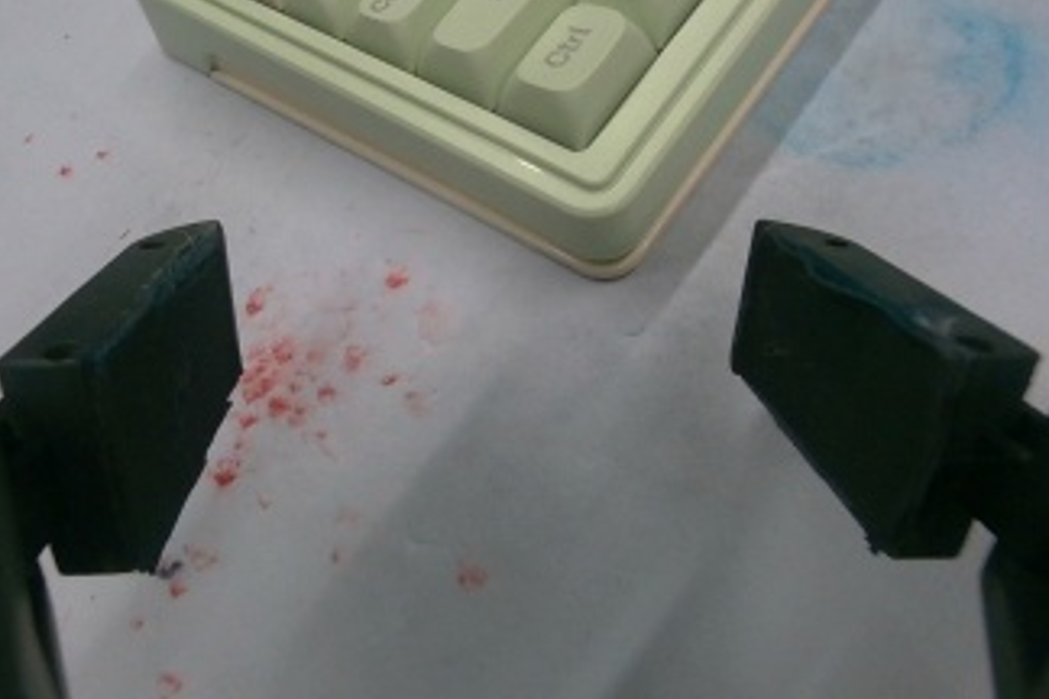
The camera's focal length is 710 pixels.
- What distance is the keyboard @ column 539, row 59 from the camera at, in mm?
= 115
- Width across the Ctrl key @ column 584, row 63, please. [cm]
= 2.2
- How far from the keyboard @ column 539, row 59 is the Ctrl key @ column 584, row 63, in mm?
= 8
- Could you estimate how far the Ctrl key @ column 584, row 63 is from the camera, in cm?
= 11.2
